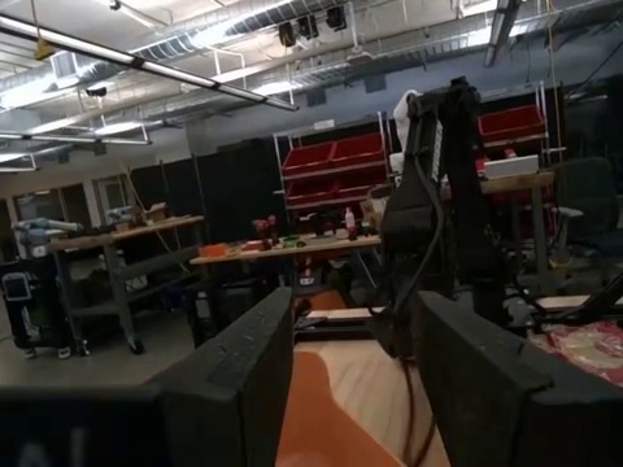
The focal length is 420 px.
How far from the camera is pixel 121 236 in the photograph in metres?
3.506

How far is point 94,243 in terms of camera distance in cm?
350.3

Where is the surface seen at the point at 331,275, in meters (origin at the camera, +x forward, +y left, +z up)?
(2.958, -0.144, -0.297)

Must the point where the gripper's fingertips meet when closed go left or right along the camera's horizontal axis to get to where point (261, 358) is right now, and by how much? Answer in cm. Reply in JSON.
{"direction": "left", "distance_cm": 2.1}

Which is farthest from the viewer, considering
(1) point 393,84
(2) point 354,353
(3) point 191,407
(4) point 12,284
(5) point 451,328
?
(1) point 393,84

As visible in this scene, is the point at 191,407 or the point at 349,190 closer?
the point at 191,407

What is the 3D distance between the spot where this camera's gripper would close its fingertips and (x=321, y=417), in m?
0.364

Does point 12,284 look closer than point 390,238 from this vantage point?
No

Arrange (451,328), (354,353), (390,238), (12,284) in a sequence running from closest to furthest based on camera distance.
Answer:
(451,328) < (390,238) < (354,353) < (12,284)

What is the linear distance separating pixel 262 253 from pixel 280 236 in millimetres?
532

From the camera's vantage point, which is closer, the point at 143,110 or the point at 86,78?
the point at 86,78

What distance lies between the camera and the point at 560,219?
255.5 cm

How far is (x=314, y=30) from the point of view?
13.375ft

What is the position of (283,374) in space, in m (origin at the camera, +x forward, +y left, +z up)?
(0.088, 0.006, -0.030)

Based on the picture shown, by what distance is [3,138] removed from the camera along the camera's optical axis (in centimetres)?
498.2

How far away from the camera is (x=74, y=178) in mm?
5226

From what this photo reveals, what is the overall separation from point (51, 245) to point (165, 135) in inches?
88.07

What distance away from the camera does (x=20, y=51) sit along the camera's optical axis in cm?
404.4

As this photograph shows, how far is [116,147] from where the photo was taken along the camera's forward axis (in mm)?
5262

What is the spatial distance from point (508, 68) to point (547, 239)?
8.767ft

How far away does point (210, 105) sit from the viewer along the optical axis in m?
5.117

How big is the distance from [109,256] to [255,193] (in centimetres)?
139.1

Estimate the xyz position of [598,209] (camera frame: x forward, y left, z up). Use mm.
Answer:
(2628, -1847, 154)

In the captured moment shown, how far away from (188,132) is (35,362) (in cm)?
304.8

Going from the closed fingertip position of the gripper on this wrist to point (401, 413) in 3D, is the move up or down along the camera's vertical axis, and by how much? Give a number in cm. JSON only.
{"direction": "down", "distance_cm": 19.9}

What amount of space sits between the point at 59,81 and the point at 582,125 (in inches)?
202.68

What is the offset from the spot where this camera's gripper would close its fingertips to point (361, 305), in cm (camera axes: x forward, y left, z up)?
(285.8, -34.3, -49.1)
